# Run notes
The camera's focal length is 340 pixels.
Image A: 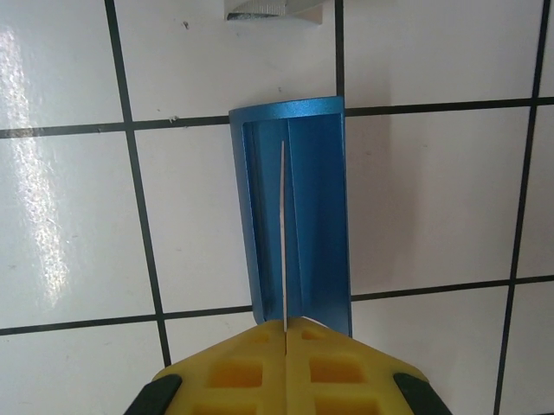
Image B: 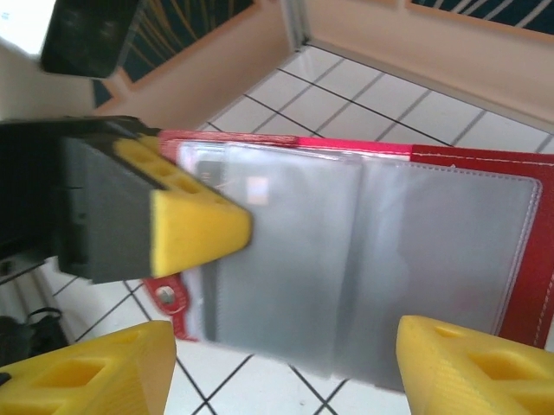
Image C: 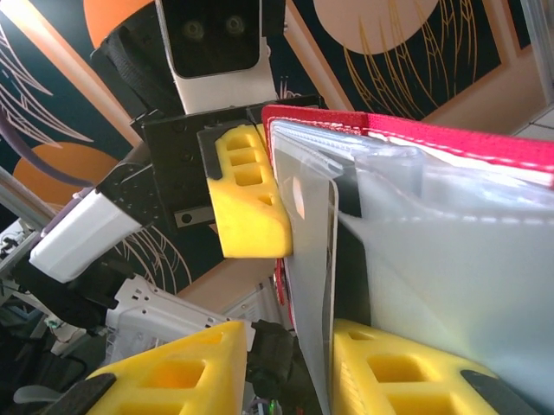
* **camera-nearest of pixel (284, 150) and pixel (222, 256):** pixel (284, 150)
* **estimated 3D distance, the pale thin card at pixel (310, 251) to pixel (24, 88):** 689 millimeters
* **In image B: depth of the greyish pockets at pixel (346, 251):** 132 millimeters
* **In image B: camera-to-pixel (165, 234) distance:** 123 millimeters
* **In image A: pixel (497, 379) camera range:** 213 millimeters
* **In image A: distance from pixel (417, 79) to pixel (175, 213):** 135 millimeters
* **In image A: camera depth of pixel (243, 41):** 153 millimeters
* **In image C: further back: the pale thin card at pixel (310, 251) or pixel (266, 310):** pixel (266, 310)
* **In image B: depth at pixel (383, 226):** 128 millimeters
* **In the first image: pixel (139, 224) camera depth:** 170 millimeters
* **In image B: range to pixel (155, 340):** 82 millimeters
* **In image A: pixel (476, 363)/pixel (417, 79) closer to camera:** pixel (417, 79)
